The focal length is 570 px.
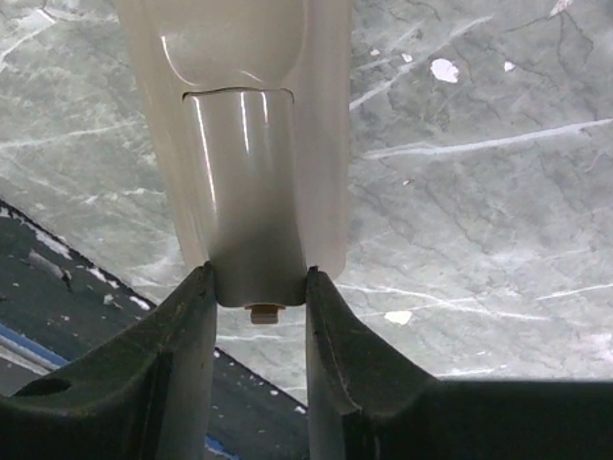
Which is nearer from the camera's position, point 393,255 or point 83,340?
point 393,255

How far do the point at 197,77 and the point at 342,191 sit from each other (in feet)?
0.178

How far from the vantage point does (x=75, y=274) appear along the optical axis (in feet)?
0.671

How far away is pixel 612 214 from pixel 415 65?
0.085 meters

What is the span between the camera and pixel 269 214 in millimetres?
133

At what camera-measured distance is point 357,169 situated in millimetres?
167

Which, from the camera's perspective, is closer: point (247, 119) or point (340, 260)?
point (247, 119)

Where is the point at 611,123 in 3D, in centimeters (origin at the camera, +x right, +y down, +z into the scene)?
(8.1, -2.9, 15.4)

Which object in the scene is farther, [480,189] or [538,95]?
[480,189]

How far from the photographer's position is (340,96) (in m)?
0.130

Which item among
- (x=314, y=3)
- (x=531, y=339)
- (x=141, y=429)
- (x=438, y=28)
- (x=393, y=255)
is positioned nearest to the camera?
(x=141, y=429)

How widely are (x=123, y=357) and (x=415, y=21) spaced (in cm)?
9.8

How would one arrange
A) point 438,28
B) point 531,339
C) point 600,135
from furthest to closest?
point 531,339 → point 600,135 → point 438,28

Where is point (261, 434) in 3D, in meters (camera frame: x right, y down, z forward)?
(-0.023, 0.105, 0.299)

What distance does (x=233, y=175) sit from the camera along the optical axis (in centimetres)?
12.8

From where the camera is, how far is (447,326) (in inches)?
8.87

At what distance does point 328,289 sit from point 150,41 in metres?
0.063

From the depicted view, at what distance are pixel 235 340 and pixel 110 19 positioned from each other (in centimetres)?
14.1

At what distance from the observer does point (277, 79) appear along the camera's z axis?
118mm

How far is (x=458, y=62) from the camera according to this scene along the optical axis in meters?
0.141

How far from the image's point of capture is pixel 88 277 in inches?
8.08

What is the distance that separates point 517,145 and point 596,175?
28 millimetres

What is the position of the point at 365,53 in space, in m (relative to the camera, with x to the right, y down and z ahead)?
(0.014, -0.043, 0.139)
